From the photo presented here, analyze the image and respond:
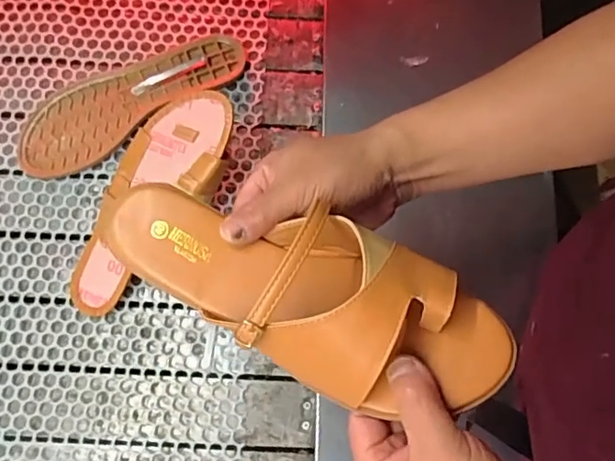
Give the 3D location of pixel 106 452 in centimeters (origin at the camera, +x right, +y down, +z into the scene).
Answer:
(-19.2, 21.1, 52.1)

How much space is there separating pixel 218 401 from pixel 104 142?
0.961ft

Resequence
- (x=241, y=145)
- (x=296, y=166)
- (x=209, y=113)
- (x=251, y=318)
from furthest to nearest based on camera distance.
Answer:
(x=241, y=145) → (x=209, y=113) → (x=296, y=166) → (x=251, y=318)

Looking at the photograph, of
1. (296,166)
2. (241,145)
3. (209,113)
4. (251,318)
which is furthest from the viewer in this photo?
(241,145)

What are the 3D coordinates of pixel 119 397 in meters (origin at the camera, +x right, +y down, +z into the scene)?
(-0.183, 0.163, 0.533)

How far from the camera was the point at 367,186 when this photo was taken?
0.346 metres

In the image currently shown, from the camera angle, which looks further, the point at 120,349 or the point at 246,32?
the point at 246,32

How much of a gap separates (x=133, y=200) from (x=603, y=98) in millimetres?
294

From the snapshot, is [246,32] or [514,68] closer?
[514,68]

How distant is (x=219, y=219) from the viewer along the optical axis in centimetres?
34.4

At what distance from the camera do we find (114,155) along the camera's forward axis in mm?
583

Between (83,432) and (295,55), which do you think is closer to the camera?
(83,432)

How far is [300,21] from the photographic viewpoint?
623mm

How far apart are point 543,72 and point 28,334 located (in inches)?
20.09

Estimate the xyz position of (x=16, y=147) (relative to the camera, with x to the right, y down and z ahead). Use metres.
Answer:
(-0.308, -0.088, 0.578)

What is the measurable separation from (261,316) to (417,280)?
0.085 metres

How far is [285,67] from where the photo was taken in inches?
24.22

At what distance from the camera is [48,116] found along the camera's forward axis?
58.3 cm

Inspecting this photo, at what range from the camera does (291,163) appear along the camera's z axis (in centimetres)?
34.3

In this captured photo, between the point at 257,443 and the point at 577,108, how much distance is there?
40.2 cm

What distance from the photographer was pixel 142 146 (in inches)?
20.51

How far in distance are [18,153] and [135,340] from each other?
234 mm

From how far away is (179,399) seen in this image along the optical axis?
0.534 metres
